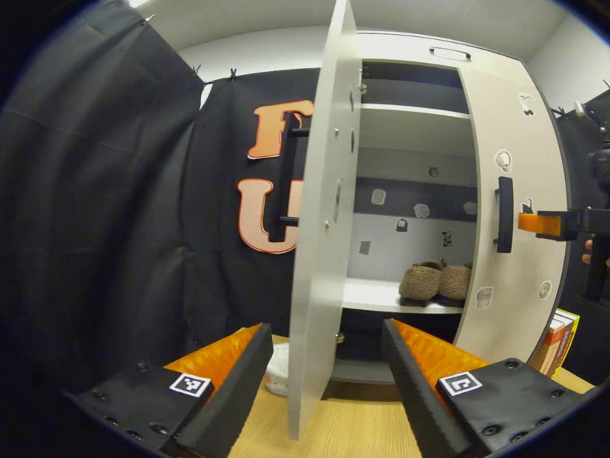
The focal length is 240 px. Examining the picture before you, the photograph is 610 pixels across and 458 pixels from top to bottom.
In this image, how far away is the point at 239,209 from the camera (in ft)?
3.413

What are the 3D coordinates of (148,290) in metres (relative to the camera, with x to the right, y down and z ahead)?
(-0.649, 0.289, 0.787)

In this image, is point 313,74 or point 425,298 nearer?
point 425,298

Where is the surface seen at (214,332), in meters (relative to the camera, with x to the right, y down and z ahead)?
(-0.491, 0.621, 1.078)

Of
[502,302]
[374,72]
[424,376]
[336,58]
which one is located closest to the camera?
[424,376]

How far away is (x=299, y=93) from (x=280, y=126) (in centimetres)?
24.2

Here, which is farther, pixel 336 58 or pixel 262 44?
pixel 262 44

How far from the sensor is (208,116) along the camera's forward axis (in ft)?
3.420

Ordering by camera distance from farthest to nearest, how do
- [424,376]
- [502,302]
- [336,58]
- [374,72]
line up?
[374,72] → [502,302] → [336,58] → [424,376]

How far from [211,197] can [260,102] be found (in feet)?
1.980

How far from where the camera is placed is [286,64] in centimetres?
104.5

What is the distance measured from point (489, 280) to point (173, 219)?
109.8 centimetres

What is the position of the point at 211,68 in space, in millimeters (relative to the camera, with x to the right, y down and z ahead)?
(-645, -1163, 1110)

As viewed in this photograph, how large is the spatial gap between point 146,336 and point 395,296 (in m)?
0.992

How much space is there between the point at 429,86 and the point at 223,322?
144.8 centimetres

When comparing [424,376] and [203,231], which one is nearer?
[424,376]

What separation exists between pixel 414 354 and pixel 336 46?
1.095 feet

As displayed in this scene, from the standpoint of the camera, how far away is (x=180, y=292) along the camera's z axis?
933mm

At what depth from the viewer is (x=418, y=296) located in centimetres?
42.0

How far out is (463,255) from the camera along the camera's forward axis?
602mm

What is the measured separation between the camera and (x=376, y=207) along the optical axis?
2.143ft

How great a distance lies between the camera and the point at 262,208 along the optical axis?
39.40 inches

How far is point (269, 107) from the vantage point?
1.027 m
